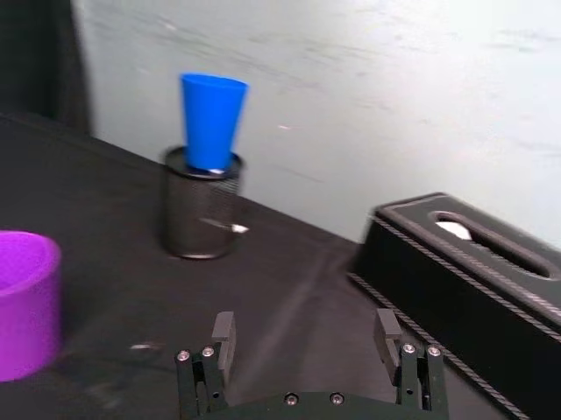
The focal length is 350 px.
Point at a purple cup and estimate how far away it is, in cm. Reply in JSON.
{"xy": [25, 303], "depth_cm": 18.8}
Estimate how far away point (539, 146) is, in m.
0.534
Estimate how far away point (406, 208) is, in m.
0.347
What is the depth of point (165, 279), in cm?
33.1
